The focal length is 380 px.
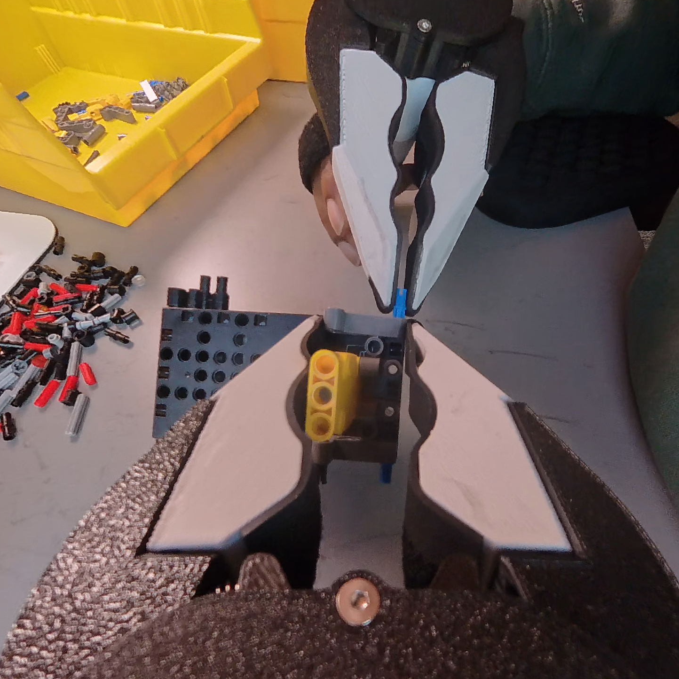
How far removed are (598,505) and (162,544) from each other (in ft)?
0.254

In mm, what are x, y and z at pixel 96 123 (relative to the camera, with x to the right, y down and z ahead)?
(-219, -194, 383)

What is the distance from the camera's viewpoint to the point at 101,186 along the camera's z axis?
0.266m

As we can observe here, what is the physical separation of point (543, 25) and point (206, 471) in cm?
31.7

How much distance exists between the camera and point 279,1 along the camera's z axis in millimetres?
351

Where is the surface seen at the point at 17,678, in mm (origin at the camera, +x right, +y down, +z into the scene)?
(-40, 43, 48)

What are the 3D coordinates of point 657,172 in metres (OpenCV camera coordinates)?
(0.222, -0.113, 0.253)

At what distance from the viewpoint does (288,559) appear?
162 mm

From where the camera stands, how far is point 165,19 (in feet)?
1.226

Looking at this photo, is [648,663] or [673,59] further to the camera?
[673,59]

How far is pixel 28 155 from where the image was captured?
27.6 cm

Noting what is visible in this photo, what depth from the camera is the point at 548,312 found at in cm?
21.9

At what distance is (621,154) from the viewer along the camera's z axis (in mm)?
262

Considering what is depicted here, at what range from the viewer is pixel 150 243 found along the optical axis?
29.6cm

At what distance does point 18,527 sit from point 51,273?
6.66 inches

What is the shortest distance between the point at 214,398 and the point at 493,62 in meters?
0.172

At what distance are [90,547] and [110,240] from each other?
0.952ft

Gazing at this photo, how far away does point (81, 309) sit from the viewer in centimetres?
26.0

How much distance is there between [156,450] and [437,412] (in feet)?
0.209

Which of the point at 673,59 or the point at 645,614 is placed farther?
the point at 673,59
